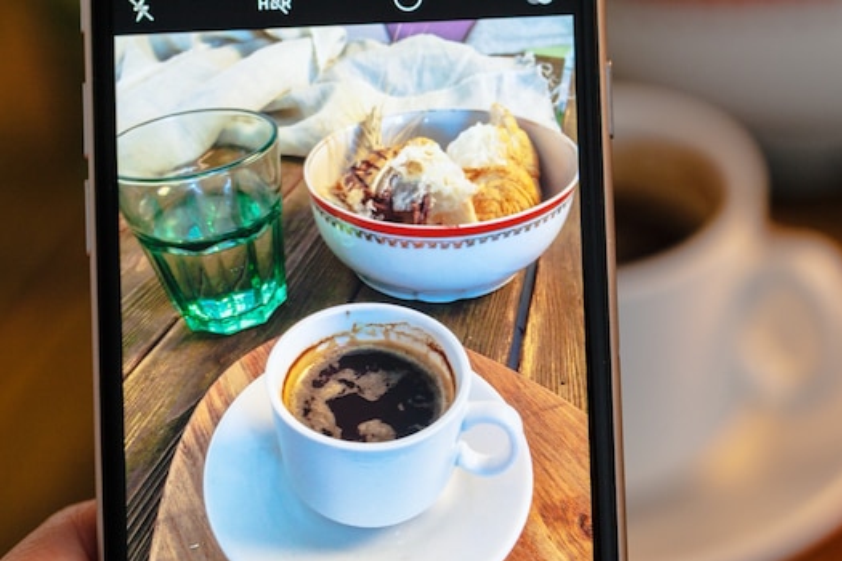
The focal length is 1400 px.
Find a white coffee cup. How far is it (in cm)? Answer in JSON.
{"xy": [716, 290], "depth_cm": 25.4}
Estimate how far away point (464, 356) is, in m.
0.190
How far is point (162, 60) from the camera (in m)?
0.195
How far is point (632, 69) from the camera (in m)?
0.266
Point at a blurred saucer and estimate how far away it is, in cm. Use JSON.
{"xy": [778, 475], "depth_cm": 24.3}
